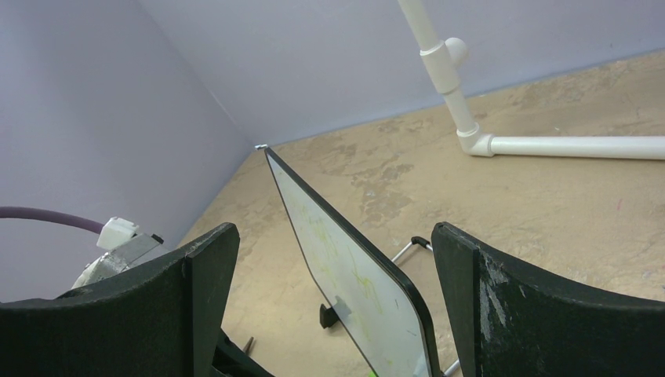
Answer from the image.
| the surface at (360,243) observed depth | 207 millimetres |
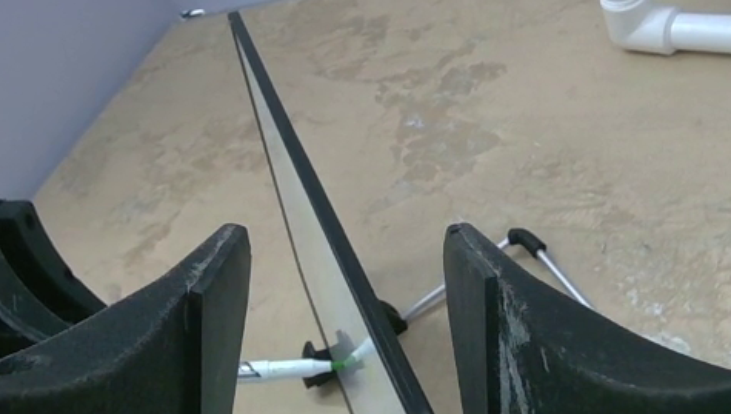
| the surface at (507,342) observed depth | 94 millimetres |
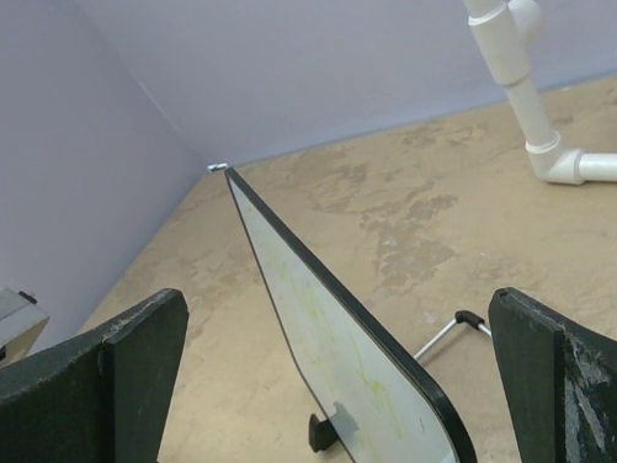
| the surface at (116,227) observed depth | 962 millimetres |
